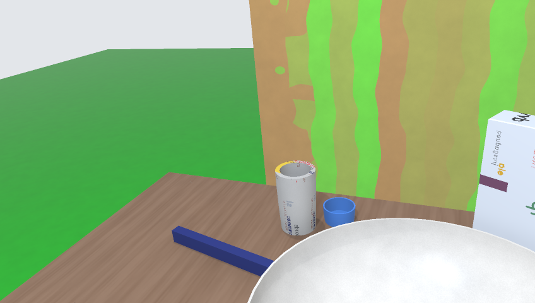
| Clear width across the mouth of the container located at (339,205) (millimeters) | 32mm |
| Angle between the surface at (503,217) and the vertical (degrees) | 0° |
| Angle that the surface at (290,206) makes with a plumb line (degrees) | 2° |
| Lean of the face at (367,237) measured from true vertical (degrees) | 19° |
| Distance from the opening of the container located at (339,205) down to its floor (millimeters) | 16mm |
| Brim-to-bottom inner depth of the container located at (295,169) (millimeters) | 66mm |
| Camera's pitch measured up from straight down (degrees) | 66° |
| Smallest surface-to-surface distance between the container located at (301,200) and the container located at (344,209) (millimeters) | 9mm |
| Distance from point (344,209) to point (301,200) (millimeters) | 75mm |
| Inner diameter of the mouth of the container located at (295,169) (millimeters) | 33mm |
